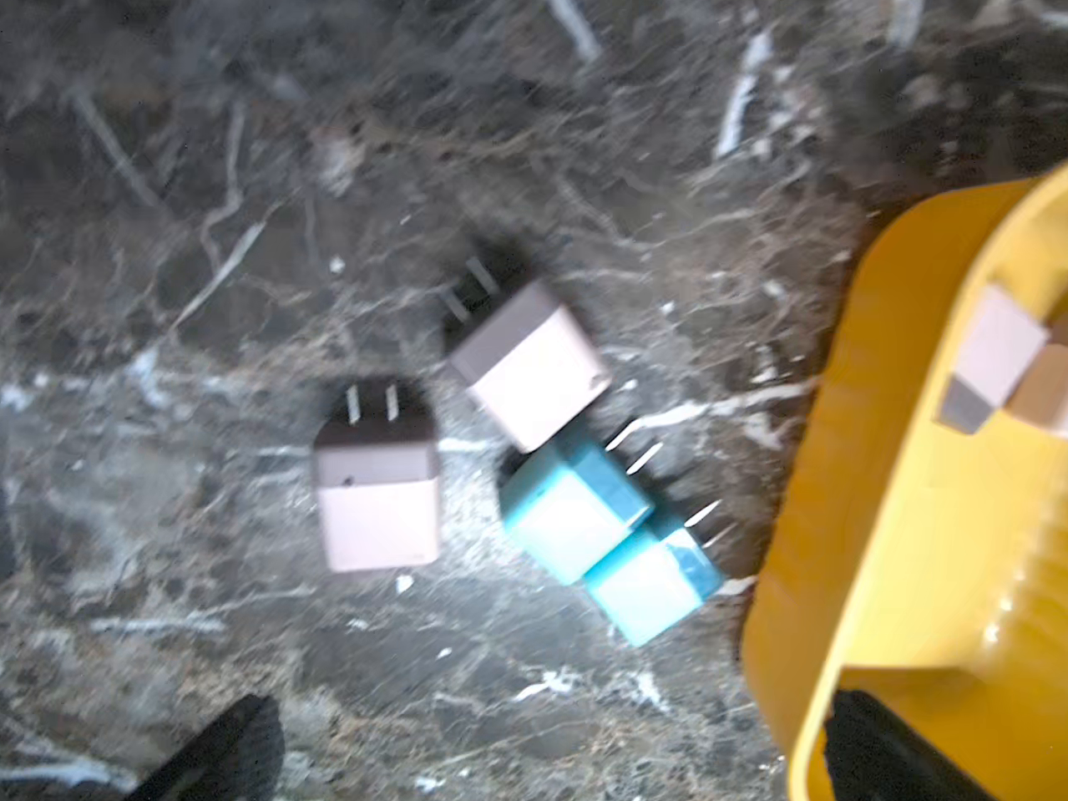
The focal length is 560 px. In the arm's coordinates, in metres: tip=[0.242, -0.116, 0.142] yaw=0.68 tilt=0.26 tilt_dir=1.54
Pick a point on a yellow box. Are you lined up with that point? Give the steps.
Yellow box: at (1058, 605)
Going straight down, the gripper lands at: (490, 447)
Offset right in the image ~ 0.255 m
Offset up in the image ~ -0.080 m
Image right, in the arm's axes = (cos(yaw), sin(yaw)) = (cos(0.68), sin(0.68)) = (0.778, 0.629)
Image up, in the arm's axes = (-sin(yaw), cos(yaw)) = (-0.629, 0.778)
Move = offset right * image right + offset up * image up = 0.255 * (0.778, 0.629) + (-0.080) * (-0.629, 0.778) = (0.249, 0.098) m
New position = tip + move = (0.242, -0.116) + (0.249, 0.098) = (0.491, -0.018) m
Distance to move = sqrt(0.249**2 + 0.098**2) = 0.268 m
Lined up (within 0.02 m)? 0.268 >= 0.02, so no
